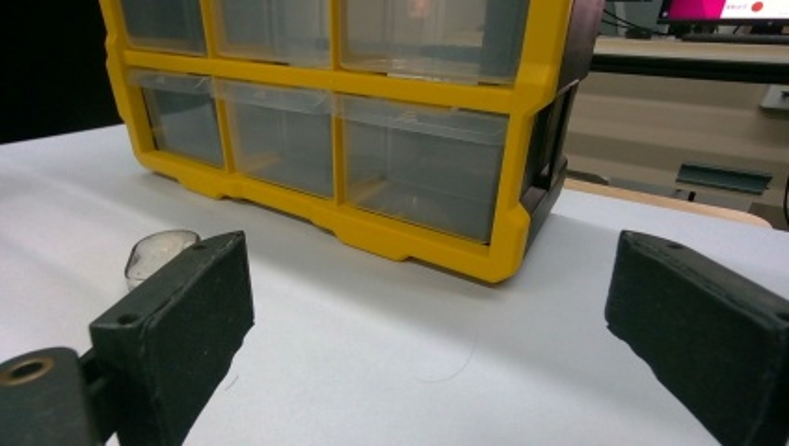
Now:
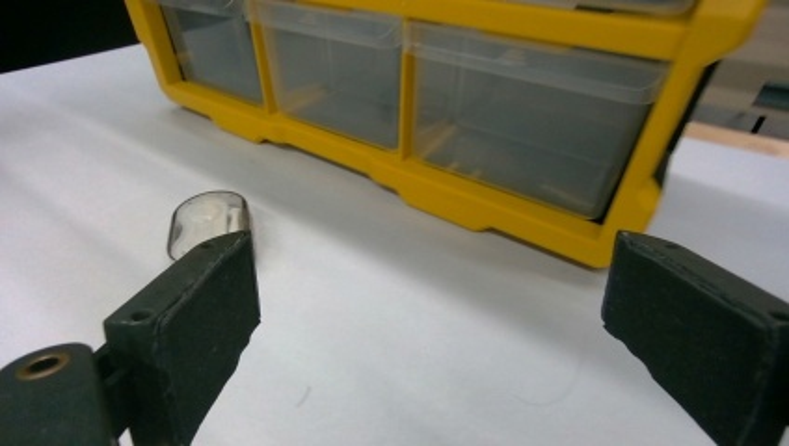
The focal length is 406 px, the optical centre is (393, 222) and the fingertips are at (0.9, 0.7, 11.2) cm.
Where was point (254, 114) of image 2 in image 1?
[215, 173]
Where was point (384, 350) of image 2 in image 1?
[307, 347]
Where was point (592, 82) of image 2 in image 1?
[462, 131]
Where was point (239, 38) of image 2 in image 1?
[206, 112]
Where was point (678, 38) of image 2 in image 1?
[509, 98]
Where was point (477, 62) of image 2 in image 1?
[384, 121]
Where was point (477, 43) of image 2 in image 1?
[385, 108]
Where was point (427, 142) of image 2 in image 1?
[360, 191]
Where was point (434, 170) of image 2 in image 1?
[365, 212]
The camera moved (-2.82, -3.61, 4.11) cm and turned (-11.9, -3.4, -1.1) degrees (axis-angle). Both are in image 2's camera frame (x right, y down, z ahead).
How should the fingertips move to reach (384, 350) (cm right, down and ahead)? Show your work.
Same point in image 1: (307, 347)
Lens distortion: small
With the camera's turn undone = (307, 347) rotated by (11.9, 3.4, 1.1) degrees = (333, 257)
Parallax in y = 257 − 350 = -93 px
Pixels from centre = 257 − 222 = 35 px
Depth = (focal length × move down − pixels from centre × move ahead) ÷ parallax = (406 × (-3.61) − 35 × 4.11) ÷ (-93) = (-1465.66 − 143.85) ÷ (-93) = -1609.51 ÷ (-93) = 17.3 cm
Right of the camera = (x − centre x) × depth ÷ focal length = (384 − 393) × 17.3 ÷ 406 = -0.4 cm
Down from the camera = (y − centre y) × depth ÷ focal length = (350 − 222) × 17.3 ÷ 406 = 5.5 cm
From the fingertips = (right, down, depth) − fingertips = (-0.4, 5.5, 17.3) − (0.9, 0.7, 11.2) = (-1.3, 4.8, 6.1) cm
Would closing now pinch that exact spot? no
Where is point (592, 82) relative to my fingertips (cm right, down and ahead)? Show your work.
Same point in image 1: (462, 131)
Lens distortion: small
With the camera's turn undone = (462, 131) rotated by (11.9, 3.4, 1.1) degrees = (496, 37)
Parallax in x = 496 − 592 = -96 px
Pixels from centre = 496 − 393 = 103 px
Depth = (focal length × move right − pixels from centre × move ahead) ÷ parallax = (406 × (-2.82) − 103 × 4.11) ÷ (-96) = (-1144.92 − 423.33) ÷ (-96) = -1568.25 ÷ (-96) = 16.3 cm
Right of the camera = (x − centre x) × depth ÷ focal length = (592 − 393) × 16.3 ÷ 406 = 8.0 cm
Down from the camera = (y − centre y) × depth ÷ focal length = (82 − 222) × 16.3 ÷ 406 = -5.6 cm
From the fingertips = (right, down, depth) − fingertips = (8.0, -5.6, 16.3) − (0.9, 0.7, 11.2) = (7.1, -6.3, 5.1) cm
Would closing now pinch that exact spot? no
